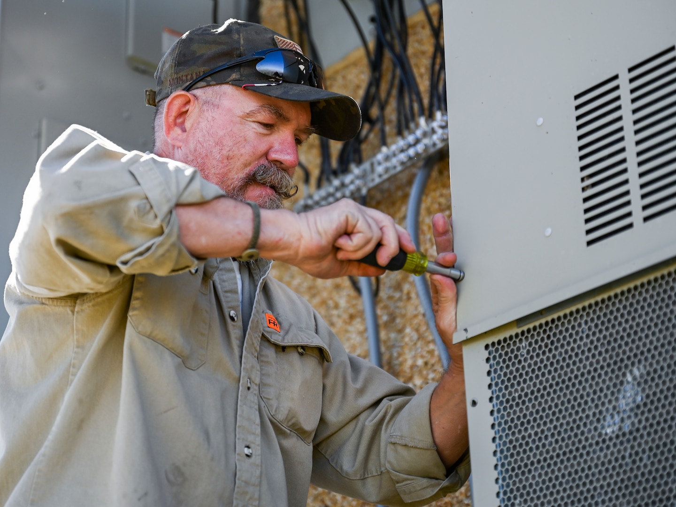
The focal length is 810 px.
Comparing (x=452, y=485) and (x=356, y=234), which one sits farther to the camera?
(x=452, y=485)

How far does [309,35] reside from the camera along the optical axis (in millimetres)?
2378

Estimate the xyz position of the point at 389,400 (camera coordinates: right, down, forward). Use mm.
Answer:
(96, 272, 1504)

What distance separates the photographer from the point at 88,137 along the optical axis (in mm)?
1109

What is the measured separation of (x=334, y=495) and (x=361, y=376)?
0.61m

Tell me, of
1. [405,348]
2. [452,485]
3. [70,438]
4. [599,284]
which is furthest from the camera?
[405,348]

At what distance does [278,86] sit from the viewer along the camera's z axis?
1.44 metres

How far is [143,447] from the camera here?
3.58 feet

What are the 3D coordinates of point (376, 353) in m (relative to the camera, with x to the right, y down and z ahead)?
(0.09, 0.24, 1.98)

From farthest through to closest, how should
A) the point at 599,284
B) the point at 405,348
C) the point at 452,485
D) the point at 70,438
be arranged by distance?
the point at 405,348 → the point at 452,485 → the point at 70,438 → the point at 599,284

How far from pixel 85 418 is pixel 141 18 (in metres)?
1.37

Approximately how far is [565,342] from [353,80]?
1.52 meters

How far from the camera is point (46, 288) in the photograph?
1097 millimetres

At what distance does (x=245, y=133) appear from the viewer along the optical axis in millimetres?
1449

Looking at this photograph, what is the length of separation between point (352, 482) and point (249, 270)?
1.40ft

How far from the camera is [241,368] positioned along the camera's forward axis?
127 cm

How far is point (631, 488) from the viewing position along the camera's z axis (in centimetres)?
90

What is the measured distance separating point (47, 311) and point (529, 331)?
679 mm

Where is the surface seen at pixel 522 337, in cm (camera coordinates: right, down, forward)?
(24, 11, 103)

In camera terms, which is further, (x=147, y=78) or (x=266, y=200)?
(x=147, y=78)

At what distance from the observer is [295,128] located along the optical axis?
153 cm

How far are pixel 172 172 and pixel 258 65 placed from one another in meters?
0.50
